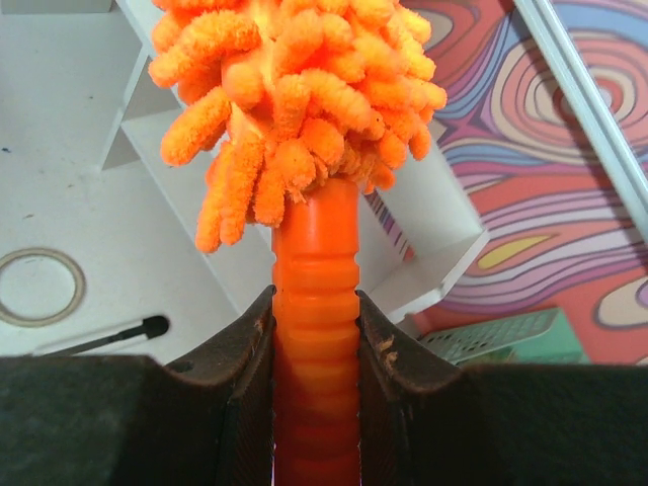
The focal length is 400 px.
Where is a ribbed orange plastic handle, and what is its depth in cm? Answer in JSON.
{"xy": [316, 275], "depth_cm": 10.4}
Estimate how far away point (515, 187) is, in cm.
63.3
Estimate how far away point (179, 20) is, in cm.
9.7
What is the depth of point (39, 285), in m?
0.46
